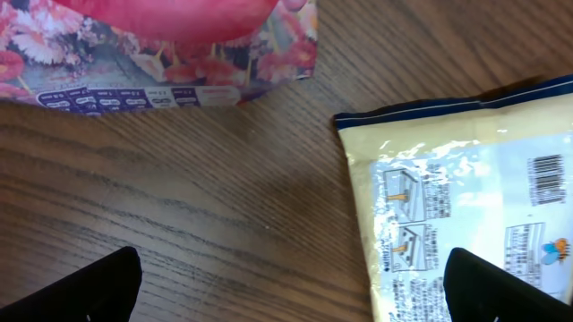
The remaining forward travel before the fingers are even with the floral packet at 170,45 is 3.7 cm.
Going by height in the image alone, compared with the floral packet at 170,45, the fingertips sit lower.
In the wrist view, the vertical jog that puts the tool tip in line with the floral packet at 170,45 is 6.4 cm up.
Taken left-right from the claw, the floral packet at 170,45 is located 4.0 cm to the left.
